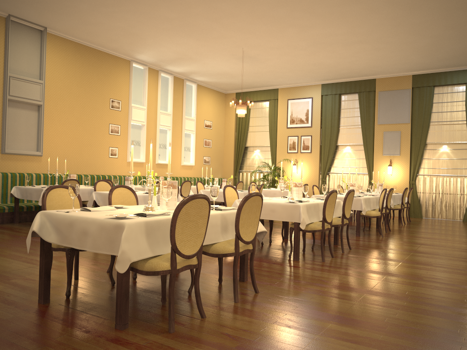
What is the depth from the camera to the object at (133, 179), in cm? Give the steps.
Edge pixels: (139, 171), (133, 188)
Physical span across the view ≈ 32.3 cm
Span in the image = √((139 - 133)² + (188 - 171)²) = 18 px
Focal length ≈ 400 px
Distance = focal length · physical span / span in the image = 400 · 32.3 / 18 = 717.8 cm
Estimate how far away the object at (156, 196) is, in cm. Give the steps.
Edge pixels: (159, 182), (155, 209)
Physical span across the view ≈ 27.5 cm
Span in the image = √((159 - 155)² + (209 - 182)²) = 27 px
Distance = focal length · physical span / span in the image = 400 · 27.5 / 27 = 407.4 cm
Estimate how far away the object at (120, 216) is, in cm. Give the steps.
Edge pixels: (107, 216), (137, 216)
Physical span across the view ≈ 21.8 cm
Span in the image = 137 - 107 = 30 px
Distance = focal length · physical span / span in the image = 400 · 21.8 / 30 = 290.7 cm
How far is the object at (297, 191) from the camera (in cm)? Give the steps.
Edge pixels: (297, 182), (296, 200)
Physical span across the view ≈ 28.6 cm
Span in the image = √((297 - 296)² + (200 - 182)²) = 18 px
Distance = focal length · physical span / span in the image = 400 · 28.6 / 18 = 635.6 cm
